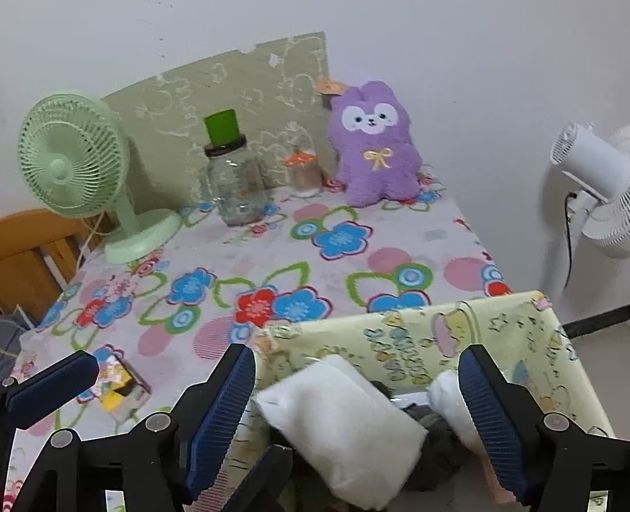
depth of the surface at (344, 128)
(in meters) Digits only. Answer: 0.551
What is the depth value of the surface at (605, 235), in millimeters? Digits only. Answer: 491
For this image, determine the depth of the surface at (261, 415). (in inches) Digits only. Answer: 7.4
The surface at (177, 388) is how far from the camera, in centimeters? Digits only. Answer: 33.0
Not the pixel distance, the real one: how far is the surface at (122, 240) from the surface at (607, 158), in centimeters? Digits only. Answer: 90.6
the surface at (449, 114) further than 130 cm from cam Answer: no
